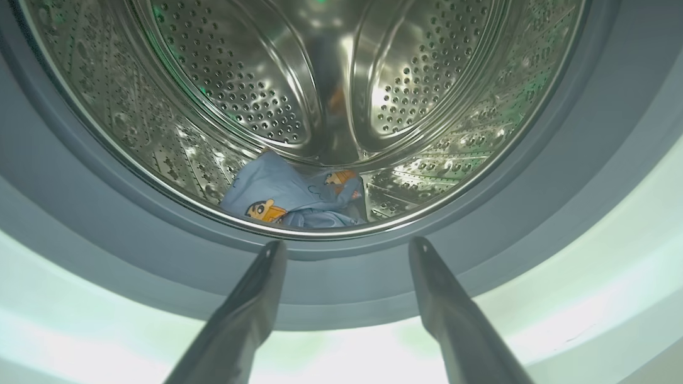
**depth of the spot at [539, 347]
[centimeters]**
18.2 centimeters

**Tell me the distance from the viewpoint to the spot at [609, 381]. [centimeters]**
19.8 centimeters

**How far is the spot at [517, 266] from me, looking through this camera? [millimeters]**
152 millimeters

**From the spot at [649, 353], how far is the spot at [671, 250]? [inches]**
3.3 inches

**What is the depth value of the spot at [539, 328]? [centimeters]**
17.4 centimeters

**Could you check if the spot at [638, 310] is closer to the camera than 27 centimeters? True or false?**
True

